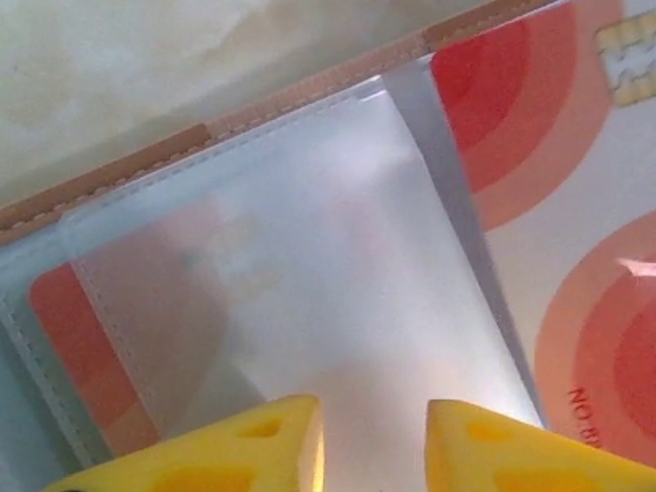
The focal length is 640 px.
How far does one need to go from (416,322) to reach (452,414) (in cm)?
2.3

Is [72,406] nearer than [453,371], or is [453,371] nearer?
[72,406]

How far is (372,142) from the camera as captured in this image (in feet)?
0.330

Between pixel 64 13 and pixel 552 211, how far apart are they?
0.080 metres

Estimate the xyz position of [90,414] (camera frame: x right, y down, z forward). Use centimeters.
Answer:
(-3.1, 2.2, 8.7)

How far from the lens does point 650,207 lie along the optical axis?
0.299 feet

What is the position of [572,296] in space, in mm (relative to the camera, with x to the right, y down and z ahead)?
(39, 8, 99)

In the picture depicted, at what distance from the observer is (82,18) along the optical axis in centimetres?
9.7

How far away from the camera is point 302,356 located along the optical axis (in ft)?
0.323

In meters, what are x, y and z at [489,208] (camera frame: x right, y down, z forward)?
(0.026, -0.006, 0.100)

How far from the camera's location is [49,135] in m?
0.095

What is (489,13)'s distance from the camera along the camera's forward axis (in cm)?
12.9

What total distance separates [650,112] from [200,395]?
7.6 centimetres

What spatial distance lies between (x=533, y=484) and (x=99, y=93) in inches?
3.18

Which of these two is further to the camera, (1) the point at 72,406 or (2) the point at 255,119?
(2) the point at 255,119

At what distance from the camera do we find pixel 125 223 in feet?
0.290

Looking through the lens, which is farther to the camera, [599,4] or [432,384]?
[432,384]

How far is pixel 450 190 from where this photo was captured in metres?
0.102

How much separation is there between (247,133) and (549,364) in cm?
6.1

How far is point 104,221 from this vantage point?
0.288 ft
